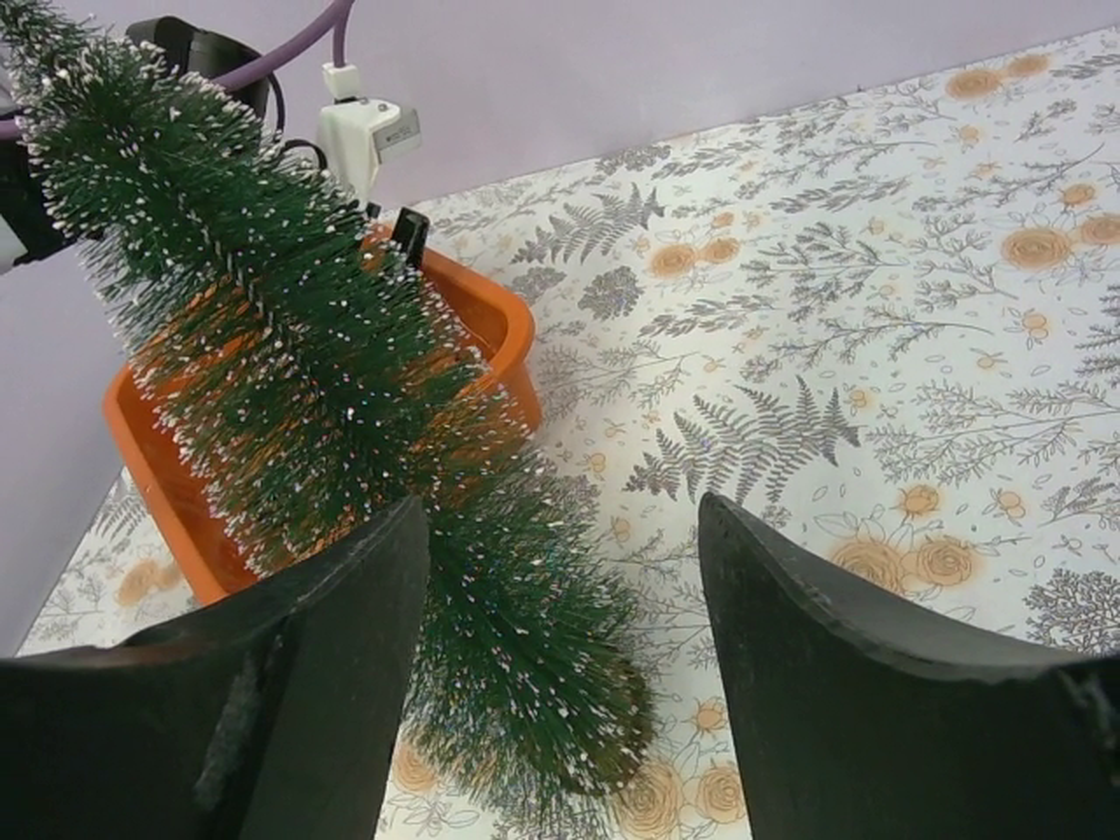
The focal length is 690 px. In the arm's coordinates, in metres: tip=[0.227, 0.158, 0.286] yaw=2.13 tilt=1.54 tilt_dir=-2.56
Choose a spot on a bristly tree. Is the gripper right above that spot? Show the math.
Bristly tree: at (293, 350)
Spot straight below the gripper: (782, 769)
Offset right in the picture ≈ -0.086 m
Offset up in the picture ≈ 0.074 m
Picture right, in the arm's axes = (cos(yaw), sin(yaw)) = (cos(2.13), sin(2.13)) = (-0.531, 0.848)
Picture up, in the arm's axes = (-sin(yaw), cos(yaw)) = (-0.848, -0.531)
Move = offset right × picture right + offset up × picture up = -0.086 × (-0.531, 0.848) + 0.074 × (-0.848, -0.531) = (-0.017, -0.112) m
Target = tip + move = (0.227, 0.158) + (-0.017, -0.112) = (0.210, 0.046) m
Length of the move = √((-0.017)² + (-0.112)²) = 0.113 m
Lined up (within 0.02 m)? 0.113 ≥ 0.02, so no
